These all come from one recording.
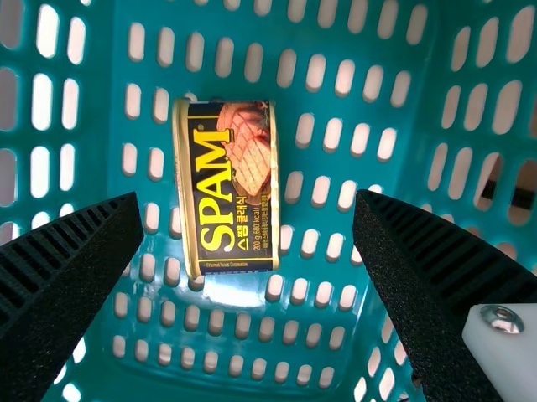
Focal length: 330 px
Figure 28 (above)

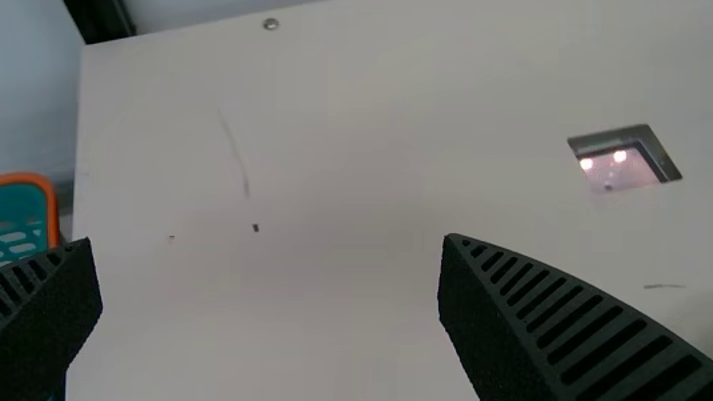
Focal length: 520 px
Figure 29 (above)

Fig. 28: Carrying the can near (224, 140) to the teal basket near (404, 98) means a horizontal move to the right in the frame.
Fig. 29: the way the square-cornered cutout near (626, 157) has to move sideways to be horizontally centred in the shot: left.
